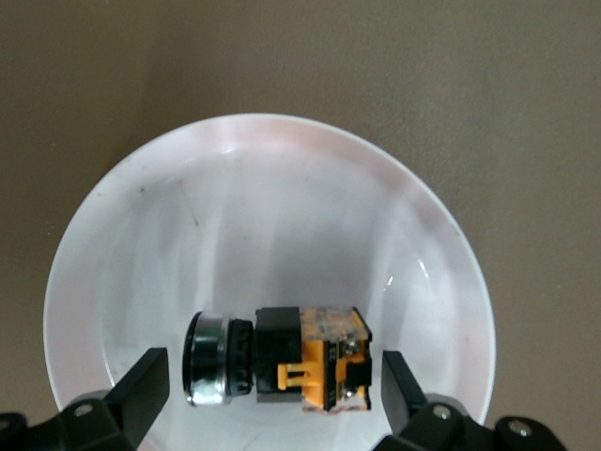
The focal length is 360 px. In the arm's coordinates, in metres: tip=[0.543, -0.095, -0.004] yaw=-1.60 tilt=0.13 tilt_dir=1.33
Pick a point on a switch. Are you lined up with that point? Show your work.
Switch: pixel (277, 359)
Where the gripper would land: (278, 359)
Error right in the image ≈ 0.007 m
Error up in the image ≈ 0.017 m
Image right, in the arm's axes = (cos(yaw), sin(yaw)) = (cos(-1.60), sin(-1.60)) = (-0.029, -1.000)
Image up, in the arm's axes = (-sin(yaw), cos(yaw)) = (1.000, -0.029)
Move = error right × image right + error up × image up = 0.007 × (-0.029, -1.000) + 0.017 × (1.000, -0.029) = (0.017, -0.007) m
Target = tip + move = (0.543, -0.095) + (0.017, -0.007) = (0.560, -0.102) m
Distance to move = √(0.017² + (-0.007)²) = 0.018 m
Lined up (within 0.02 m)? 0.018 < 0.02, so yes
